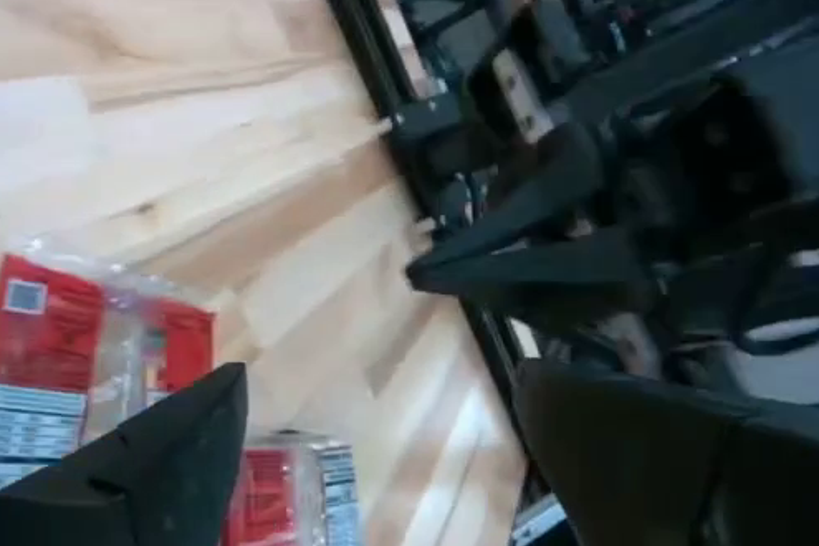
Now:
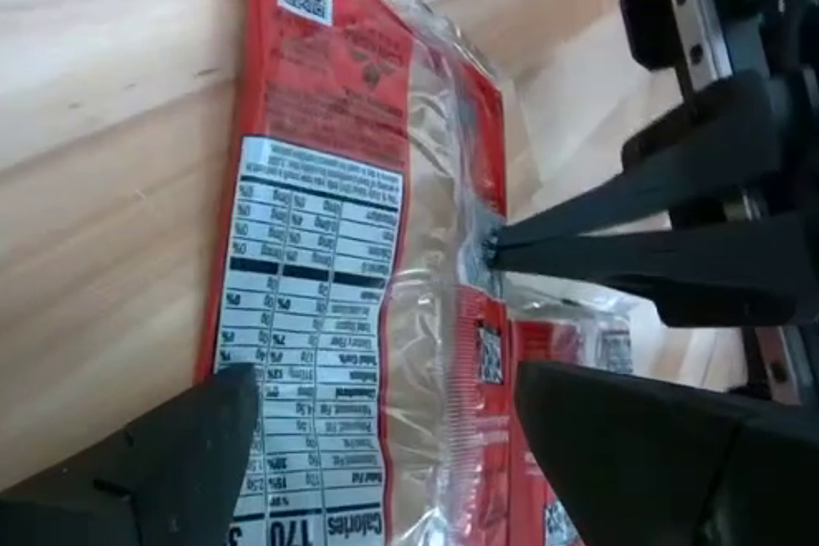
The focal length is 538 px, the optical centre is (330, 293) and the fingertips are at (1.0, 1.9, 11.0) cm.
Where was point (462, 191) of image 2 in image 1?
[140, 395]
